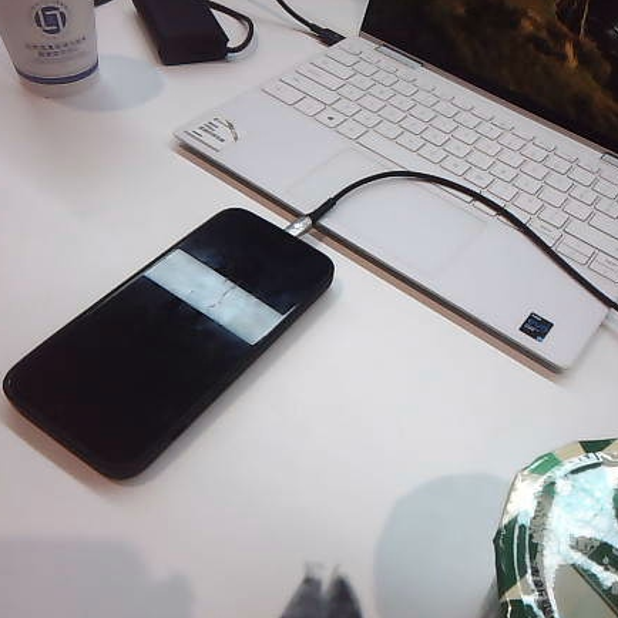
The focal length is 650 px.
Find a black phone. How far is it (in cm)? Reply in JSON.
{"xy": [175, 338], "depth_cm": 32.1}
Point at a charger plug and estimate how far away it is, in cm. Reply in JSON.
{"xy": [299, 224], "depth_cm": 38.4}
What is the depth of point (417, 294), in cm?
37.9
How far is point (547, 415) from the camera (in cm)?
33.6
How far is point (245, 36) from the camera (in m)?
0.53
